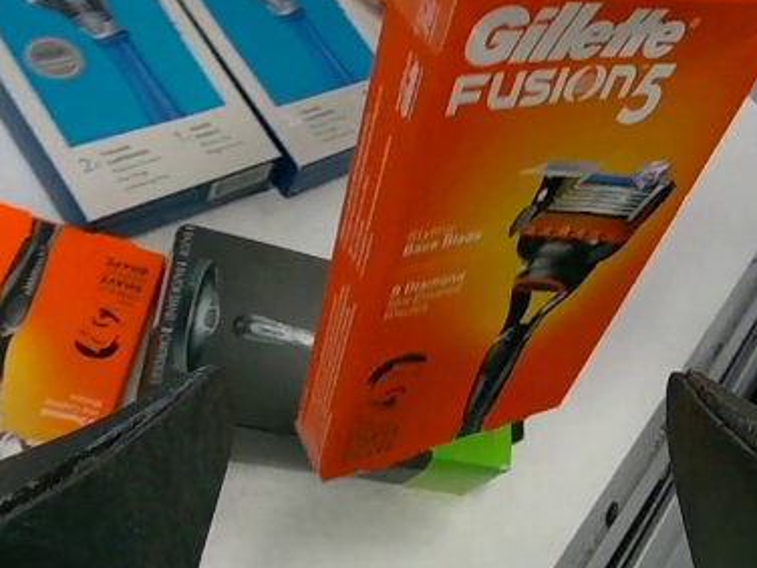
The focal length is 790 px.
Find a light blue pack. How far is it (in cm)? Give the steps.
Position in the image: (135, 131)
Opposite edges: (2, 115), (180, 4)
Size in pixels = sqrt((180 - 2)**2 + (115 - 4)**2) = 210 px
True size ~ 11.9 cm
Distance = focal length * true size / size in pixels = 790 * 11.9 / 210 = 44.8 cm
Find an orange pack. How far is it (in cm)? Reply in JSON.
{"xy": [570, 61], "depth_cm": 16.0}
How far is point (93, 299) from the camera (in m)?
0.372
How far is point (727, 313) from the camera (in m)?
0.621
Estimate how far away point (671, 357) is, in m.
0.570
